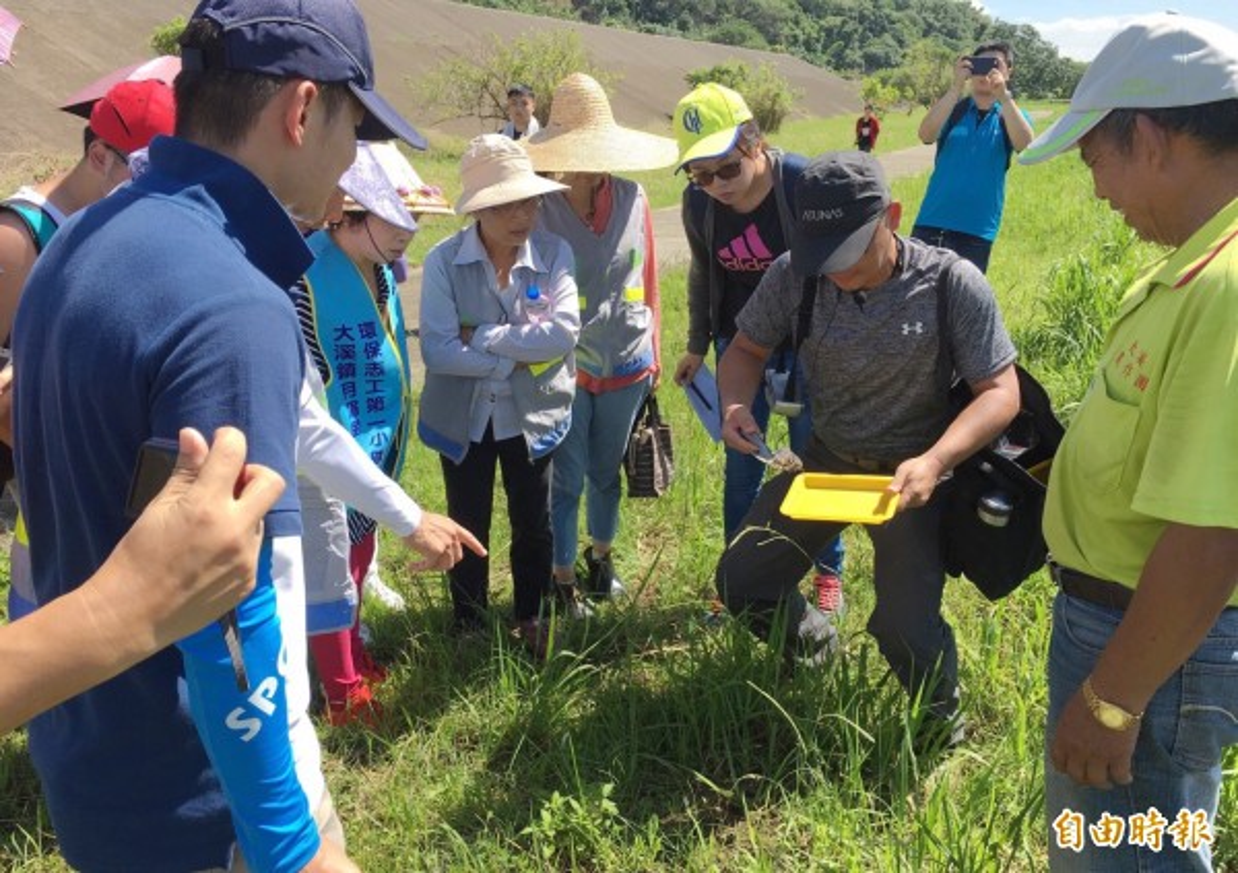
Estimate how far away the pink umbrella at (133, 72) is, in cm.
231.6
